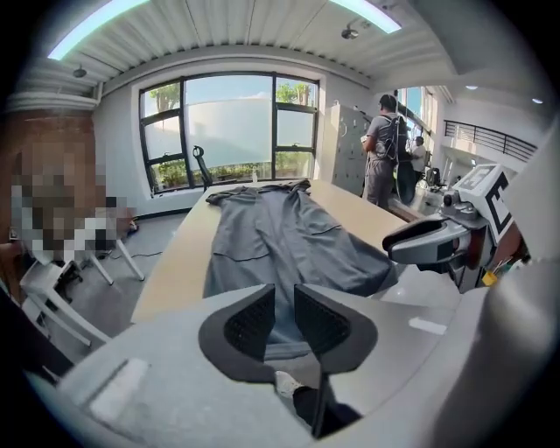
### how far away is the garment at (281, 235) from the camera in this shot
0.405 m

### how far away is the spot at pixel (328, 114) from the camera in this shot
1.918 m

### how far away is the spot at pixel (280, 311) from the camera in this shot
0.213 m

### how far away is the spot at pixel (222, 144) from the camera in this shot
2.154 m

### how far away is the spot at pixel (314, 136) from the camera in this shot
2.432 m

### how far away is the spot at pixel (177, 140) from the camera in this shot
1.823 m

